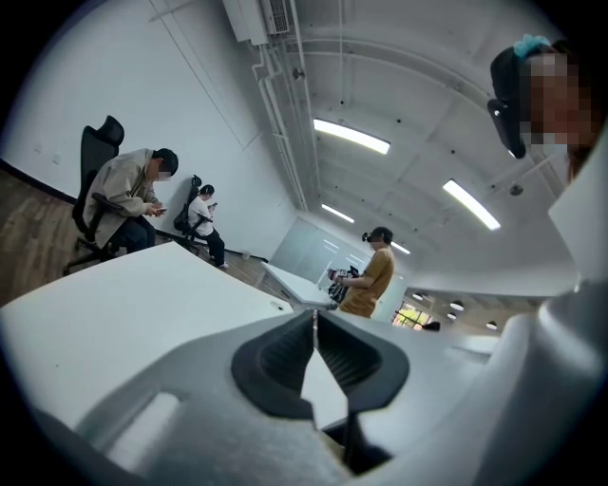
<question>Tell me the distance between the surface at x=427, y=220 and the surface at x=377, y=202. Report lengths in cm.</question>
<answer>159.0 centimetres</answer>
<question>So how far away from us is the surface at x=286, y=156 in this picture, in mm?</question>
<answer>2897 millimetres</answer>
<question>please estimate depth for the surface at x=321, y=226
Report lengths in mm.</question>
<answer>5455 millimetres</answer>
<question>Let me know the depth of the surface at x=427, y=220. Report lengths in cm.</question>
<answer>336.5 centimetres</answer>
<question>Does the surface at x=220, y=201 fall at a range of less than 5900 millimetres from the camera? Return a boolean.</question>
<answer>true</answer>
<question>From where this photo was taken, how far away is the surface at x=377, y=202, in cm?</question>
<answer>419.4 centimetres</answer>
